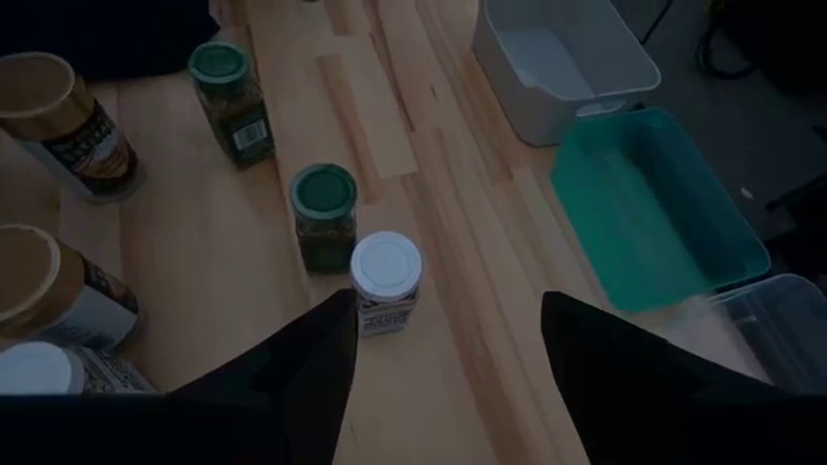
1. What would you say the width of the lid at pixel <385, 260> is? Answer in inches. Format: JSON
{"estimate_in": 1.7}
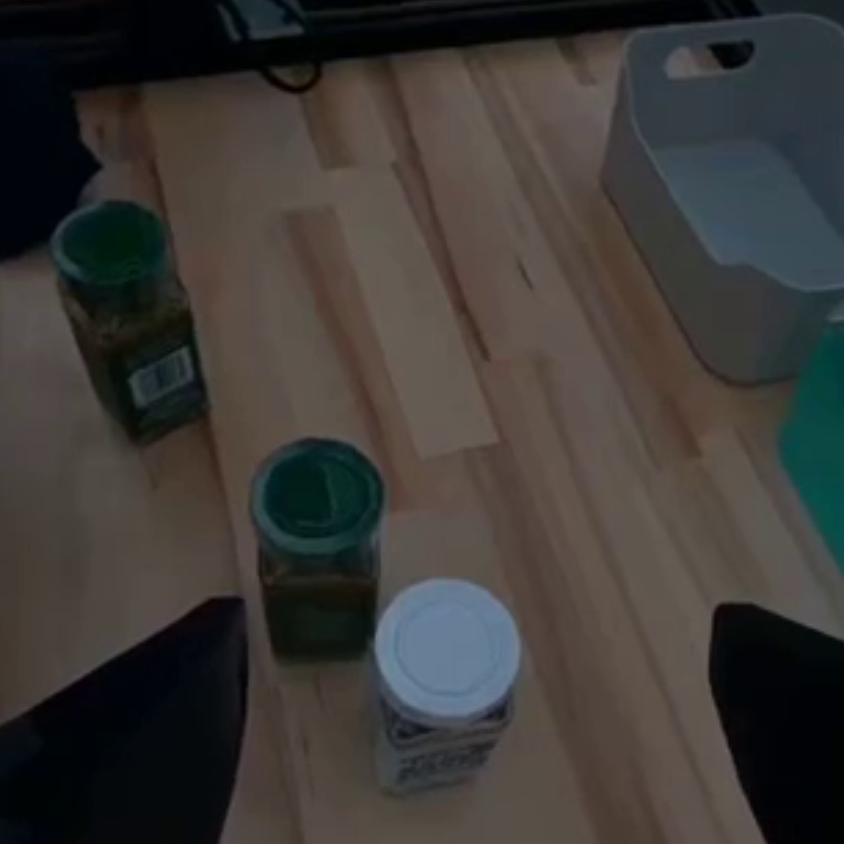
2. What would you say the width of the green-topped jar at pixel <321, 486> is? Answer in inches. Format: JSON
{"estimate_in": 1.5}
